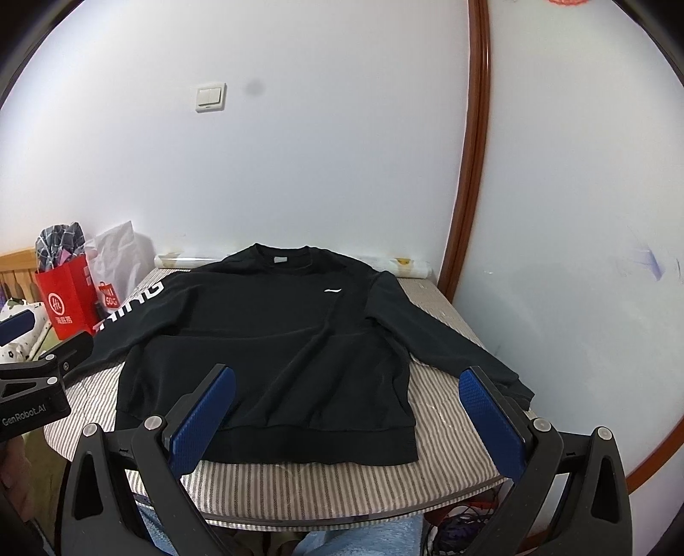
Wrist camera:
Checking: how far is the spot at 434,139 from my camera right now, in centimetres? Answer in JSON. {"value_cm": 67.9}
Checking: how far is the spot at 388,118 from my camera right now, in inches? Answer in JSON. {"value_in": 25.1}
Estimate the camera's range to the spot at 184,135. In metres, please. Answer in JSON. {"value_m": 0.571}
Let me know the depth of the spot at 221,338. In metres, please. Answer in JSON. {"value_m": 0.458}
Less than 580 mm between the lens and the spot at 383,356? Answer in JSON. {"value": true}
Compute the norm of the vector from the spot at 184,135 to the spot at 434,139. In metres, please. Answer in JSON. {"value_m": 0.760}
